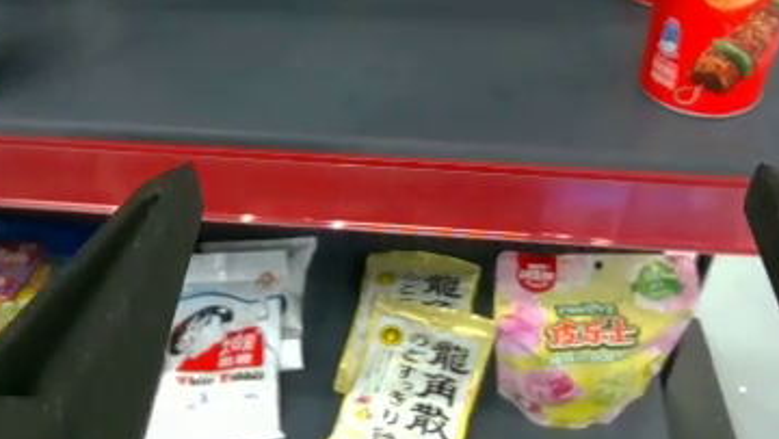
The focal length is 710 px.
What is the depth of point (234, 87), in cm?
41.6
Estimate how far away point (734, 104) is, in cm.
38.1
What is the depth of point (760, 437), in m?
1.318
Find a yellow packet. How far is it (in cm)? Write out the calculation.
Position in the image: (410, 398)
Opposite edges: (357, 374), (471, 406)
Apparent span = √((471 - 357)² + (406 - 374)²) = 118 px
True span ≈ 12.4 cm
Distance = focal length × true span / apparent span = 710 × 12.4 / 118 = 74.6 cm
